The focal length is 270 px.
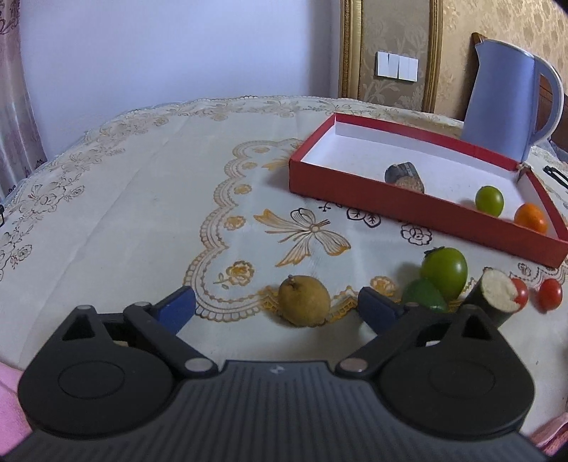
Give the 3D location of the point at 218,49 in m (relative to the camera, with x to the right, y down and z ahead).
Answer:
(-0.196, -0.578, 0.723)

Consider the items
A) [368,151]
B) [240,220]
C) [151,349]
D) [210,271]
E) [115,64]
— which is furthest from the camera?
[115,64]

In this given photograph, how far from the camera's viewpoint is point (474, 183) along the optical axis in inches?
10.59

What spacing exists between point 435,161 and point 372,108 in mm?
292

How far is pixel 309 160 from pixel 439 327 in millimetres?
228

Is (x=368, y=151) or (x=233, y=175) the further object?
(x=368, y=151)

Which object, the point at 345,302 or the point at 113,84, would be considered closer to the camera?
the point at 345,302

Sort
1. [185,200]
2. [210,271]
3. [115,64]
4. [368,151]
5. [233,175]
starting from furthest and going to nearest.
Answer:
[115,64] → [368,151] → [233,175] → [185,200] → [210,271]

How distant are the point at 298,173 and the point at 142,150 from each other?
268 mm

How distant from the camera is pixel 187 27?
0.66 meters

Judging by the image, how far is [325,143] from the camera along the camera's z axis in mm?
324

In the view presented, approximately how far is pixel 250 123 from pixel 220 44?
1.757 feet

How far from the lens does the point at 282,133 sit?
381mm

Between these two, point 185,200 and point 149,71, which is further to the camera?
point 149,71

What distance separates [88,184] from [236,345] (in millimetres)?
298

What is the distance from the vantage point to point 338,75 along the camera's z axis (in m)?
0.75

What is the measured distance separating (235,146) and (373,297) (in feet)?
0.93

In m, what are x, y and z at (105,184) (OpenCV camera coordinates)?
(-0.215, -0.050, 0.279)

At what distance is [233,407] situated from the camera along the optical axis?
46 mm

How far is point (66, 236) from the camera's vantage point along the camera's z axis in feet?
0.67

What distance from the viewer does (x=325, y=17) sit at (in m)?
0.68

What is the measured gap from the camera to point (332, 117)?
0.35m

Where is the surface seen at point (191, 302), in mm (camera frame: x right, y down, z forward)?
(-47, 43, 136)
